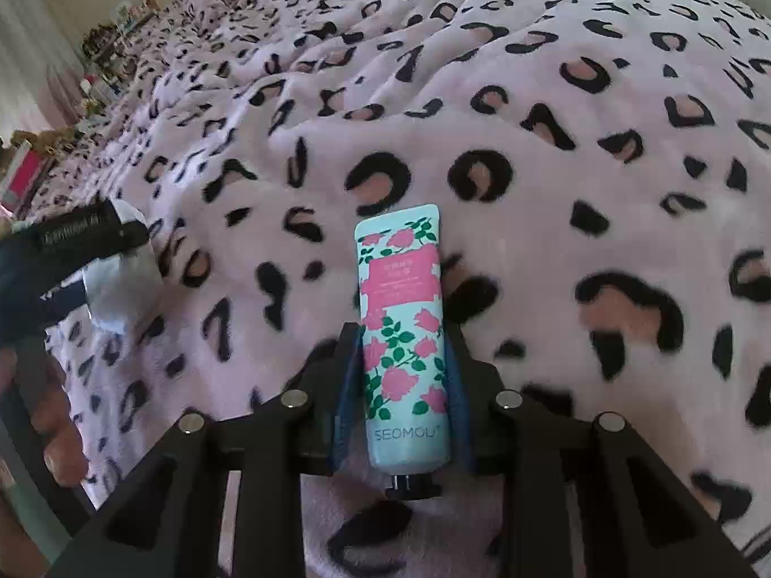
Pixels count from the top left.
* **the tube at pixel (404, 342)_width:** 3 cm
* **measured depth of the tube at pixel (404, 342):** 10 cm
